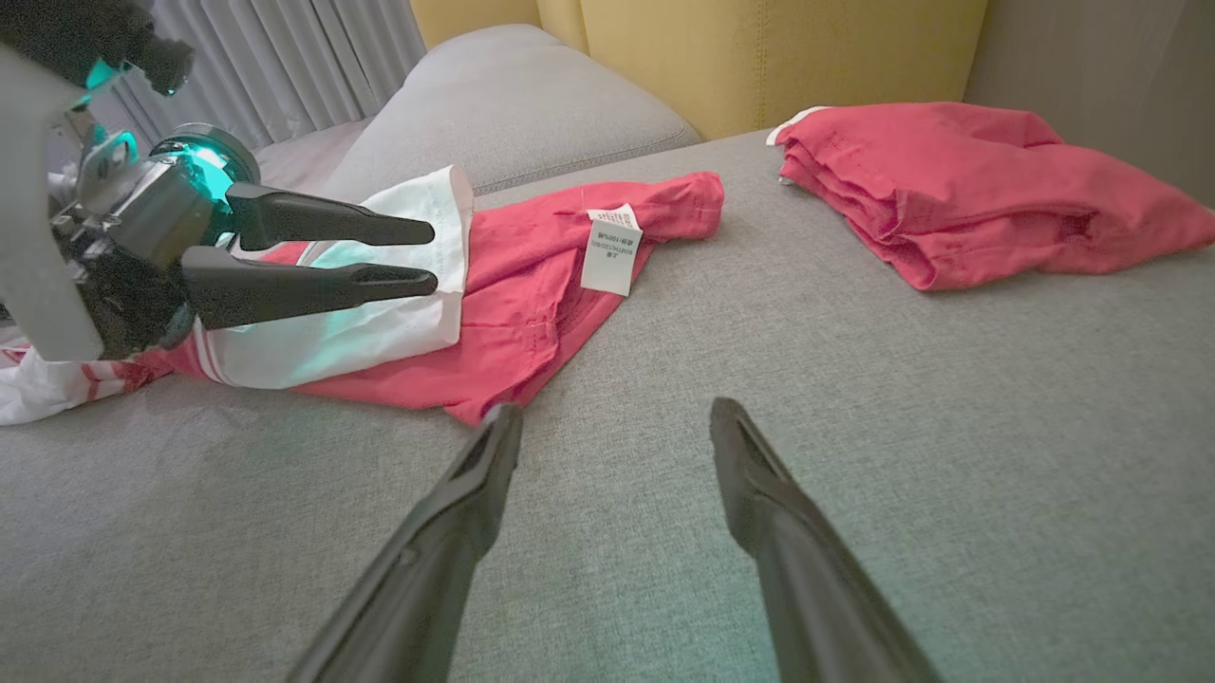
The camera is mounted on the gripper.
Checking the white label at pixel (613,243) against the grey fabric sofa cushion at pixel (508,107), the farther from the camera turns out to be the grey fabric sofa cushion.
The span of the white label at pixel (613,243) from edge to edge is 2.4cm.
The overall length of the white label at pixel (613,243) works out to 4.4cm.
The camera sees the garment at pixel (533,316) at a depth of 20.9cm.
